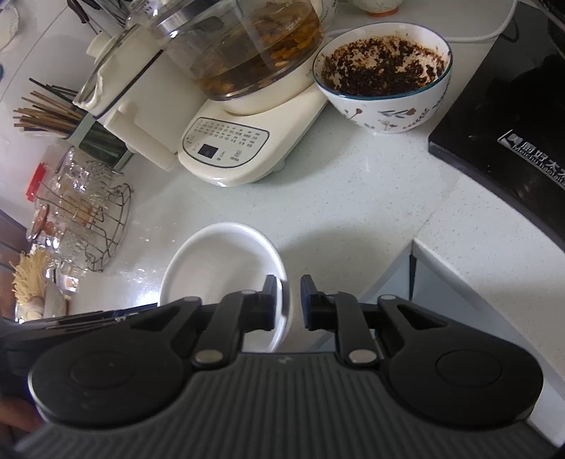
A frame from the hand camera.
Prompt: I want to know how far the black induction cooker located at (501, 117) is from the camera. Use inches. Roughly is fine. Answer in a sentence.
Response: Along the camera's viewing axis, the black induction cooker located at (501, 117) is 6 inches out.

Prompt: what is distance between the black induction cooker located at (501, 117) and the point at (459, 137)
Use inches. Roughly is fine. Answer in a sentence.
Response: The distance of the black induction cooker located at (501, 117) from the point at (459, 137) is about 2 inches.

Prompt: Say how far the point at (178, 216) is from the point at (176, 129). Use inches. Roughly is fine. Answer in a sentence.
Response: distance from the point at (178, 216) to the point at (176, 129) is roughly 5 inches

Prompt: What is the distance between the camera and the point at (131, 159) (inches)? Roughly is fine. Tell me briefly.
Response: The point at (131, 159) sits 18 inches from the camera.

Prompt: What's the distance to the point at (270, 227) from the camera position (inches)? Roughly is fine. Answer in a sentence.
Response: The distance from the camera to the point at (270, 227) is 9 inches.

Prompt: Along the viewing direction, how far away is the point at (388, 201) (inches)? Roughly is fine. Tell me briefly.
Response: The point at (388, 201) is at a depth of 8 inches.

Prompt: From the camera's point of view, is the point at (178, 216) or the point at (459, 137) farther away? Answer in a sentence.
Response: Looking at the point at (459, 137) and the point at (178, 216), the one further back is the point at (178, 216).

